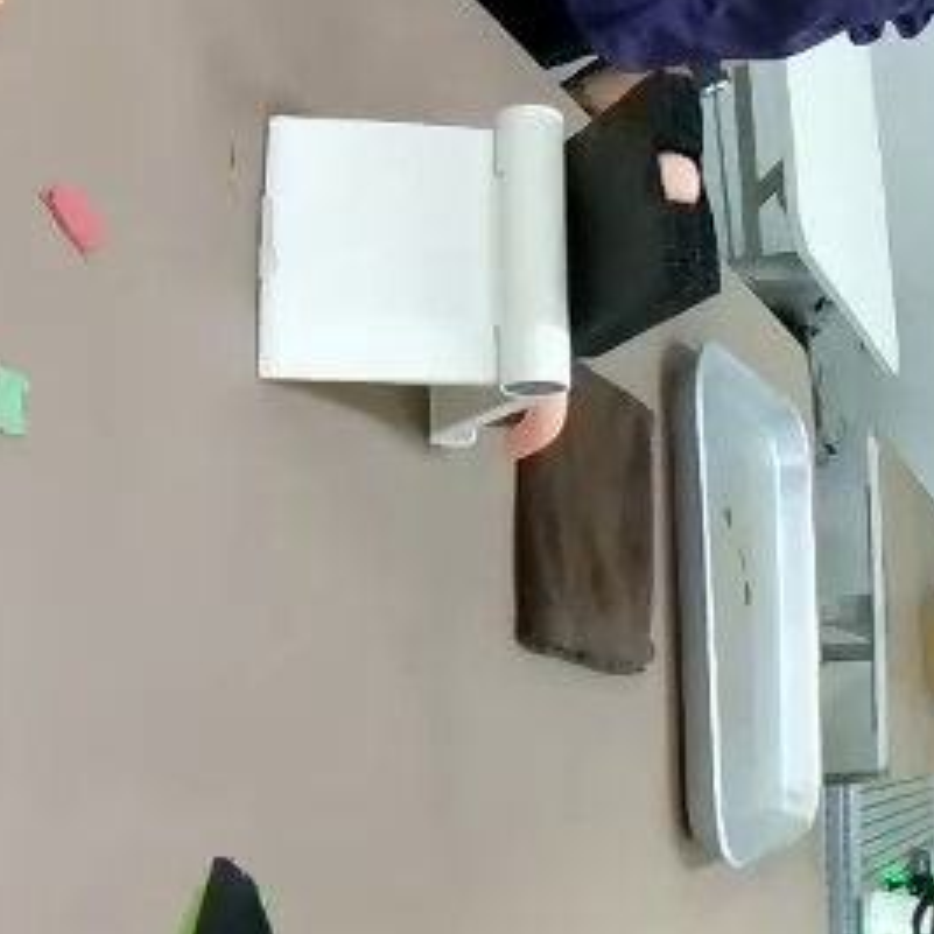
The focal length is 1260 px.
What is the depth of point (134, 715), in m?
0.360
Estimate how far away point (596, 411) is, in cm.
67.8
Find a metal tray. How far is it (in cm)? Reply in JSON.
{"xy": [739, 439], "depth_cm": 97.3}
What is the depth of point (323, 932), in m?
0.438
